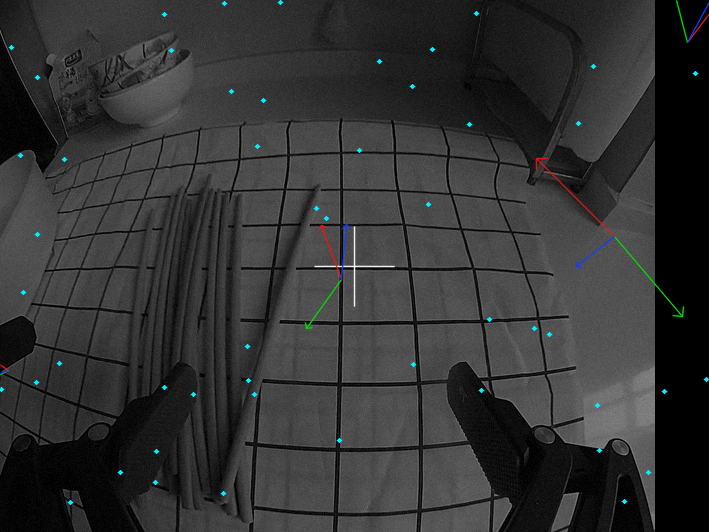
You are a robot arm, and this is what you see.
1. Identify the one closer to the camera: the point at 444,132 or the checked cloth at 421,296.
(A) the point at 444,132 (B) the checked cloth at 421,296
(B) the checked cloth at 421,296
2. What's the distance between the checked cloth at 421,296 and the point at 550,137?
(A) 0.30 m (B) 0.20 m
(B) 0.20 m
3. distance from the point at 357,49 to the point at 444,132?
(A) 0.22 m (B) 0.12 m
(A) 0.22 m
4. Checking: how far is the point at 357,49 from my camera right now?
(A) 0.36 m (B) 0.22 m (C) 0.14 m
(A) 0.36 m
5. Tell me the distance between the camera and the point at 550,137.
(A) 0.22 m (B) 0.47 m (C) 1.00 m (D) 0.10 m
(A) 0.22 m
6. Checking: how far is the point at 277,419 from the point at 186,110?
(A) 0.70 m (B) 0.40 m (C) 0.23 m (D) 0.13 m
(B) 0.40 m
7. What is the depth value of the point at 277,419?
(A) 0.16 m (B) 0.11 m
(A) 0.16 m
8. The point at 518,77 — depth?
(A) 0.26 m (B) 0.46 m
(A) 0.26 m
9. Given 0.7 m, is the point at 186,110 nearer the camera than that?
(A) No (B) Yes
(B) Yes
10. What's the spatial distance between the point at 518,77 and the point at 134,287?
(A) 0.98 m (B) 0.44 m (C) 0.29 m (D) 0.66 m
(B) 0.44 m
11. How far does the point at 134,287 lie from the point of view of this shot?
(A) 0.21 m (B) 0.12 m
(A) 0.21 m
